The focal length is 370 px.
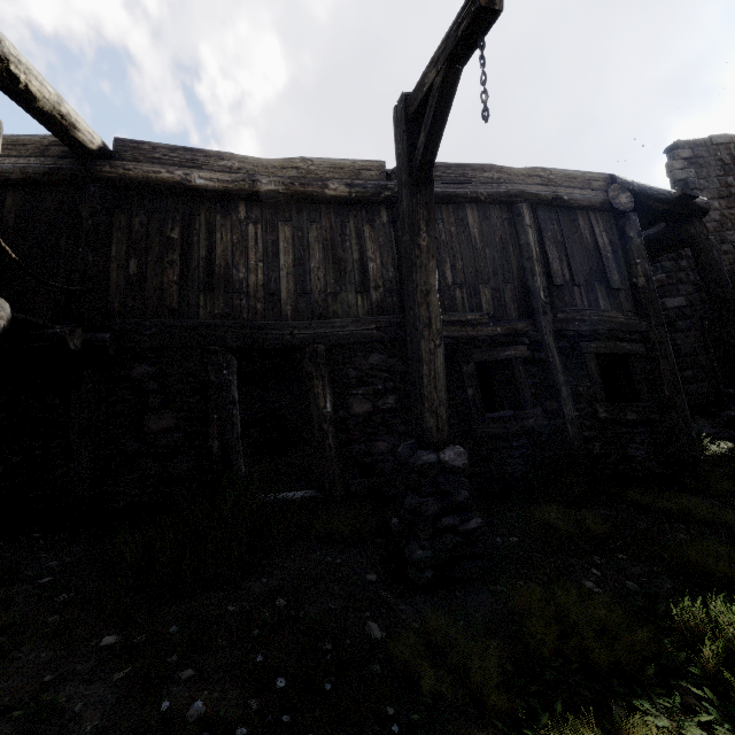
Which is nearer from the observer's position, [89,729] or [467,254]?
[89,729]

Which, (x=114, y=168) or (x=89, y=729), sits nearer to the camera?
(x=89, y=729)

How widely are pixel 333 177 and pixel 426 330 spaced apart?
4.05 metres

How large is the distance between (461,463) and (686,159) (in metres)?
16.6

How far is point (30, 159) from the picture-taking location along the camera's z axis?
5.27 m

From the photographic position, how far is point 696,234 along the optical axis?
792 cm

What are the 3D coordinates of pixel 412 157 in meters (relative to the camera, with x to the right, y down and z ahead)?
(0.45, -2.09, 3.67)

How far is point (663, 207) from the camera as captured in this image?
25.3 feet

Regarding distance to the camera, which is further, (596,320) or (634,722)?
(596,320)

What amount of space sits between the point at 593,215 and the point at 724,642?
23.2 feet

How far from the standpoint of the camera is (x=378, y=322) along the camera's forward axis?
596 centimetres

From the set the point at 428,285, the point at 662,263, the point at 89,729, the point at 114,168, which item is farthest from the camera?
the point at 662,263

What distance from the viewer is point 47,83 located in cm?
421

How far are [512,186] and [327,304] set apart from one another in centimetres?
427

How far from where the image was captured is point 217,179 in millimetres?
5797

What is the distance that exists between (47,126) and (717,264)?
11.7 metres

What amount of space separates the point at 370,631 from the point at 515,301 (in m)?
5.67

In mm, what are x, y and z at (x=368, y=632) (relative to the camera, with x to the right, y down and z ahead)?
(4, 2046, 2840)

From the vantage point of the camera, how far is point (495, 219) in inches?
268

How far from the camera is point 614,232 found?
7.30 m

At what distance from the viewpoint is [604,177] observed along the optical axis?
7426mm

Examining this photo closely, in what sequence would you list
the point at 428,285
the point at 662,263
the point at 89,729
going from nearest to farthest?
the point at 89,729 < the point at 428,285 < the point at 662,263

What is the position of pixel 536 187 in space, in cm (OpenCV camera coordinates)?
(325, -345, 705)
